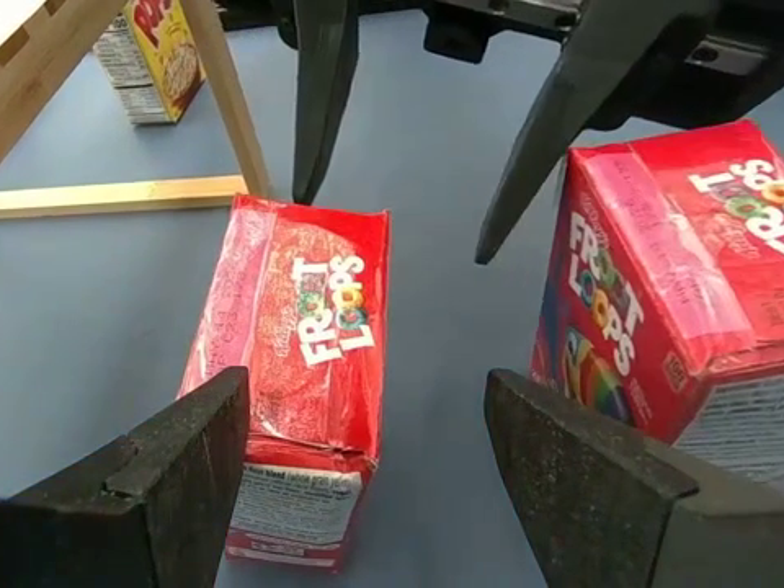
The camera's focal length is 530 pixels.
Is the yellow cereal box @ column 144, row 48 right of the gripper or left of it? left
How far ahead of your fingertips is the yellow cereal box, counting only the way the gripper faces, in centimeters? No need to be exact. Spell it out. twenty-nine centimetres
What is the vertical displacement of the yellow cereal box from the gripper axis in the tool frame, in centimeters? No need to be exact. Spell it out. up by nine centimetres
